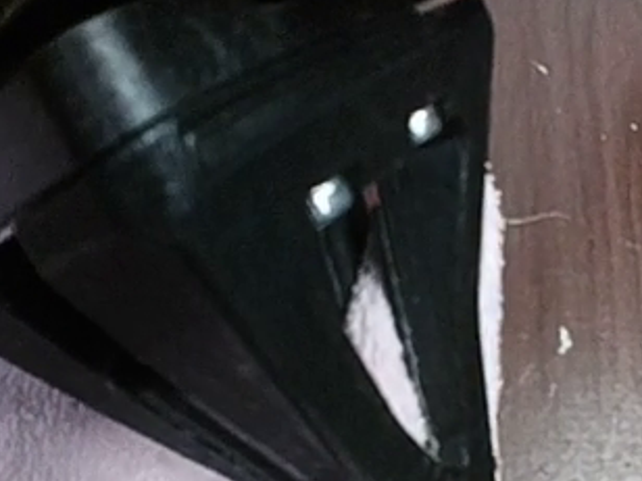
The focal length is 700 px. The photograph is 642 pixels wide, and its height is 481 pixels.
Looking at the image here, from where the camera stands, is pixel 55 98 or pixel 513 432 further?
pixel 513 432

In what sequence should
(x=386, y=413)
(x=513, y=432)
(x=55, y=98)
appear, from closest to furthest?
(x=55, y=98) → (x=386, y=413) → (x=513, y=432)

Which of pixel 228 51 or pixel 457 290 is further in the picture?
pixel 457 290

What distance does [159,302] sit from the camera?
55 millimetres

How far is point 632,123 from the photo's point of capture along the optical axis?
0.600ft

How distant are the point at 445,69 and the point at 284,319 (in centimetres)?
4.0

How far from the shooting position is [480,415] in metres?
0.10

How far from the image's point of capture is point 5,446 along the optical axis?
0.13m

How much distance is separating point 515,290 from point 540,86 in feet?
0.23

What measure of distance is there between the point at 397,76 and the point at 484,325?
0.05m

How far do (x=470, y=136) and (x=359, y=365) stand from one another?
0.119 ft

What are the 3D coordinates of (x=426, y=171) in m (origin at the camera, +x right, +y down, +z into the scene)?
(0.014, -0.009, 0.092)

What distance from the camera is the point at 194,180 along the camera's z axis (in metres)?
0.05

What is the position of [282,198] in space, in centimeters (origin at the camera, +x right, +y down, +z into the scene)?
(-0.3, -0.3, 5.8)

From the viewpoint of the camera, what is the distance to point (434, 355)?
9.5cm

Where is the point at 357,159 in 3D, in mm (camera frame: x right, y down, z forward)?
(3, -8, 67)

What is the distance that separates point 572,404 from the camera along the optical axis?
0.13 meters

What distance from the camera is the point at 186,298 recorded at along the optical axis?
0.05 metres

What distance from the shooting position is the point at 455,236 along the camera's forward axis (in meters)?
0.09

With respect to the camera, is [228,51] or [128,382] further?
[128,382]

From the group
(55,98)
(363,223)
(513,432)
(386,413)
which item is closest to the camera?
(55,98)
